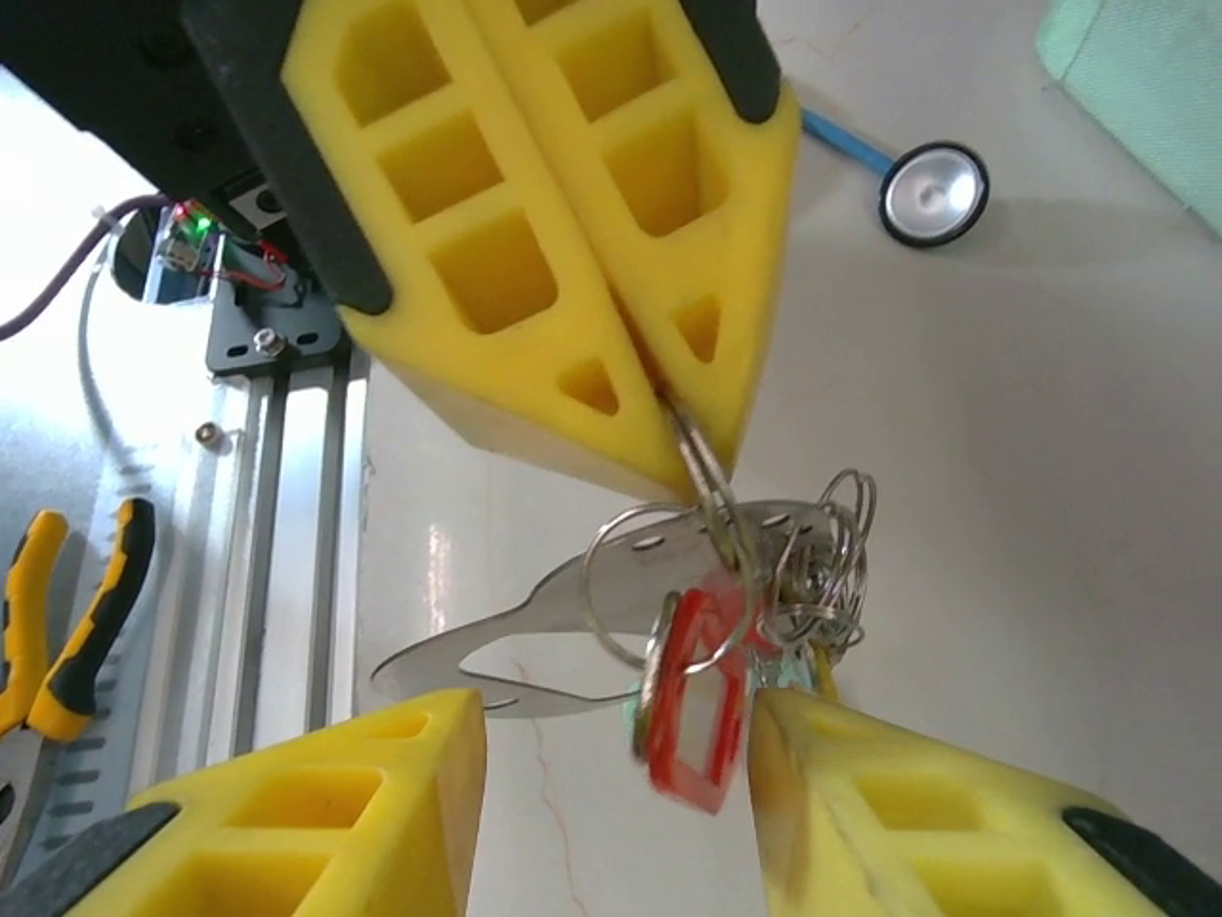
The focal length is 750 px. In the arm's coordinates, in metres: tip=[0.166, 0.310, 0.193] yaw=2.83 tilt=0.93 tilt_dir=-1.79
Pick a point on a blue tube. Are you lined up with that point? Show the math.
Blue tube: at (816, 125)
Going straight down, the gripper lands at: (672, 789)
Gap right in the picture ≈ 0.079 m
Gap up in the picture ≈ 0.297 m
Picture right, in the arm's axes = (cos(yaw), sin(yaw)) = (cos(2.83), sin(2.83)) = (-0.952, 0.307)
Picture up, in the arm's axes = (-sin(yaw), cos(yaw)) = (-0.307, -0.952)
Move = gap right × picture right + gap up × picture up = 0.079 × (-0.952, 0.307) + 0.297 × (-0.307, -0.952) = (-0.166, -0.258) m
Target = tip + move = (0.166, 0.310) + (-0.166, -0.258) = (0.000, 0.052) m
Distance to move = √((-0.166)² + (-0.258)²) = 0.307 m
Lined up (within 0.02 m)? 0.307 ≥ 0.02, so no
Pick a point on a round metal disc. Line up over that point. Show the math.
Round metal disc: at (936, 190)
Going straight down, the gripper lands at: (672, 789)
Gap right in the picture ≈ 0.122 m
Gap up in the picture ≈ 0.240 m
Picture right, in the arm's axes = (cos(yaw), sin(yaw)) = (cos(2.83), sin(2.83)) = (-0.952, 0.307)
Picture up, in the arm's axes = (-sin(yaw), cos(yaw)) = (-0.307, -0.952)
Move = gap right × picture right + gap up × picture up = 0.122 × (-0.952, 0.307) + 0.240 × (-0.307, -0.952) = (-0.190, -0.191) m
Target = tip + move = (0.166, 0.310) + (-0.190, -0.191) = (-0.024, 0.119) m
Distance to move = √((-0.190)² + (-0.191)²) = 0.269 m
Lined up to begin with (within 0.02 m)? 0.269 ≥ 0.02, so no
